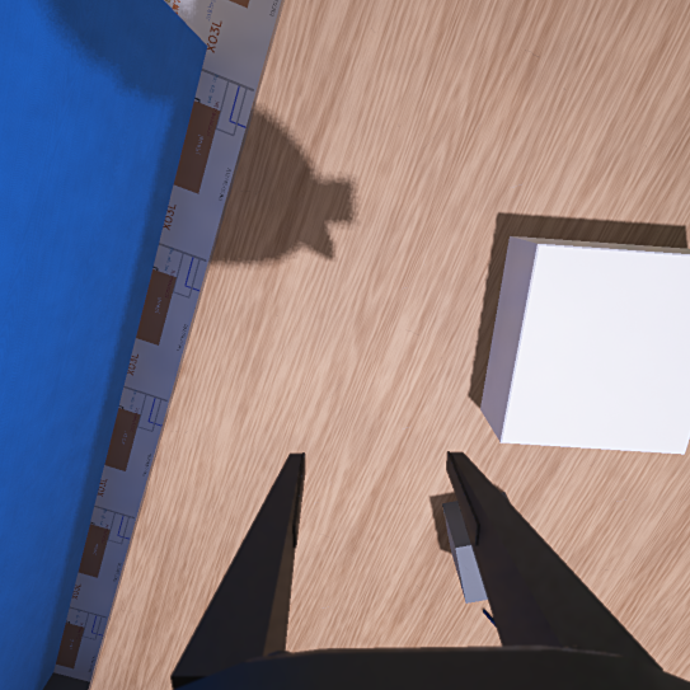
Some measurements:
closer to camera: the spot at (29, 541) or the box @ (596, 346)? the box @ (596, 346)
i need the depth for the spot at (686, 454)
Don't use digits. twelve inches
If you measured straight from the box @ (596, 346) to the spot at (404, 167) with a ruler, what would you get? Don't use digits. five inches
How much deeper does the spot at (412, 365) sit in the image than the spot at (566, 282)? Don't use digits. two inches
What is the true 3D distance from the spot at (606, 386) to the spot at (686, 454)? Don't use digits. four inches
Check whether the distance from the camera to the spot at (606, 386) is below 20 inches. yes
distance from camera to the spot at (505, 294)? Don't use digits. ten inches
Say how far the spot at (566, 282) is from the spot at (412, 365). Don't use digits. four inches
